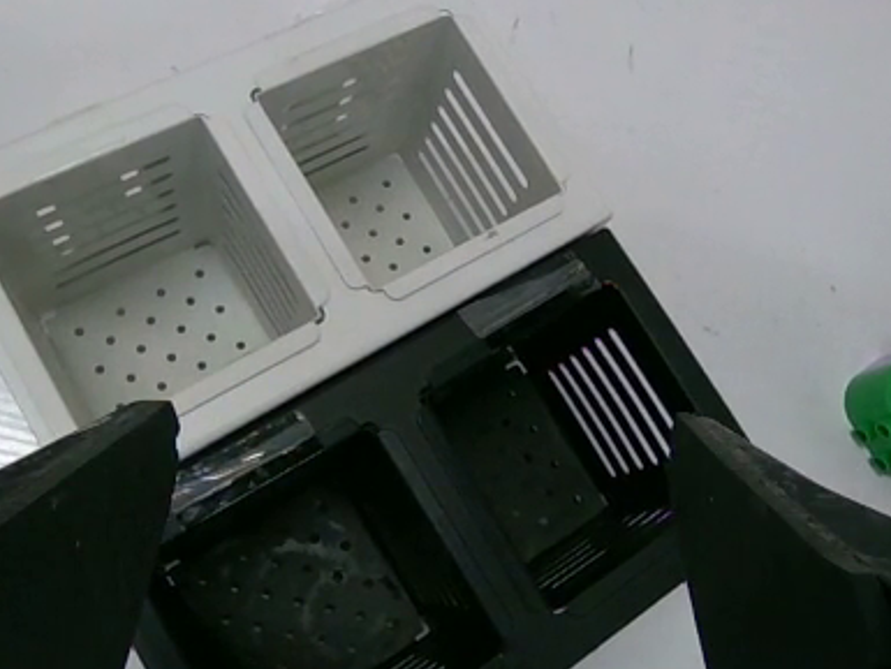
Which side of the white two-compartment box at (204, 244) do I nudge, left or right, so it ends up closer to the middle of the image? -> Left.
Which border of the frame, left or right, lies furthest from the white two-compartment box at (204, 244)? -> Right.
